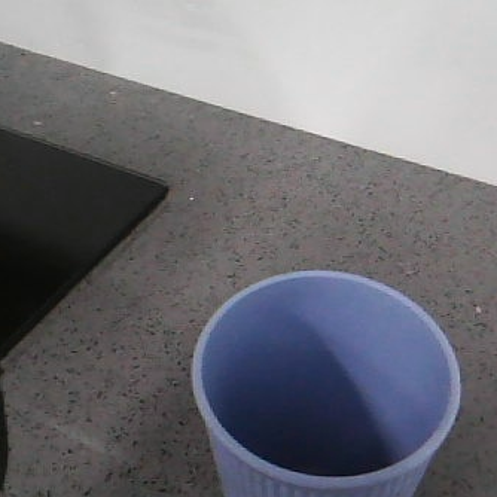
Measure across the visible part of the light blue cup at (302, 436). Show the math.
Actual span ~ 7.7 cm
Edge pixels: (216, 463), (458, 390)
Apparent span = sqrt((458 - 216)**2 + (463 - 390)**2) = 253 px
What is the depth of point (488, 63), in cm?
43.4
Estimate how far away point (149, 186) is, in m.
0.458
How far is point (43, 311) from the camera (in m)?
0.382
